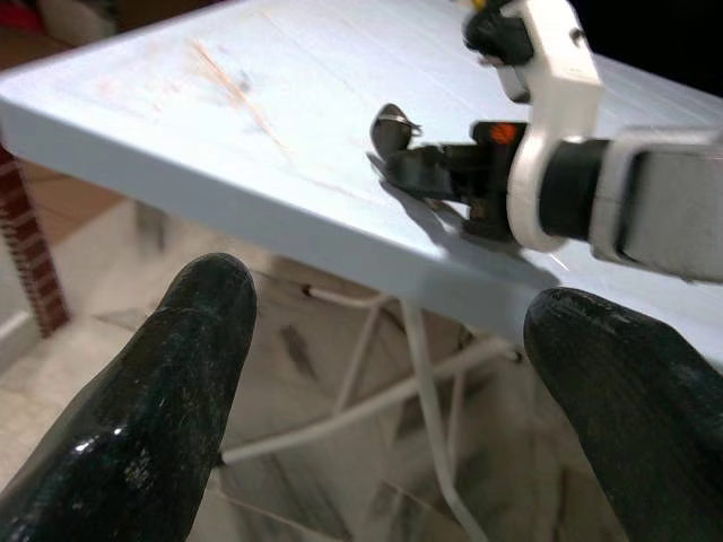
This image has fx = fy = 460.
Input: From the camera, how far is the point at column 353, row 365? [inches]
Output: 38.5
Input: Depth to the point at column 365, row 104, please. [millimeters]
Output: 379
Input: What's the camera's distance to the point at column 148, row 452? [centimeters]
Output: 5.6
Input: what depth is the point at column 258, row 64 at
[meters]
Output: 0.388
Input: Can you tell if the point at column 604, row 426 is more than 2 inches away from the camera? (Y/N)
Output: Y
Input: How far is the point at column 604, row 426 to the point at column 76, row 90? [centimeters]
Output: 33.9
